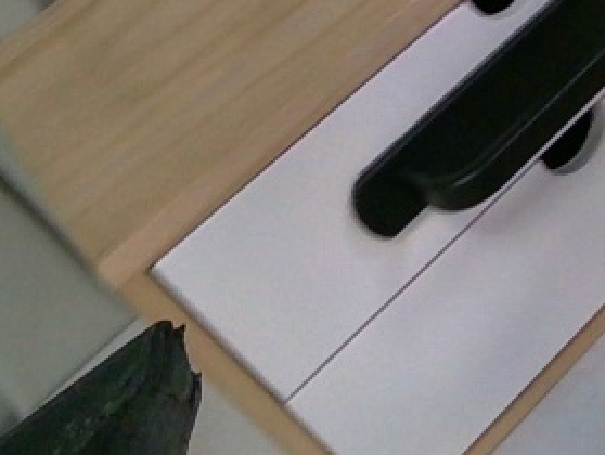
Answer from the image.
The range from the camera to the spot at [530, 189] is 34.7 centimetres.
From the look of it, the spot at [157, 102] is 33.5 centimetres from the camera.
The spot at [74, 61] sits 41.7 centimetres from the camera.
From the look of it, the spot at [124, 137] is 32.8 centimetres from the camera.
The scene depth at the spot at [573, 63] is 29.3 centimetres.
The camera's distance to the spot at [458, 92] comes out to 30.5 centimetres.
Measured from the camera, the spot at [278, 323] is 30.8 centimetres away.
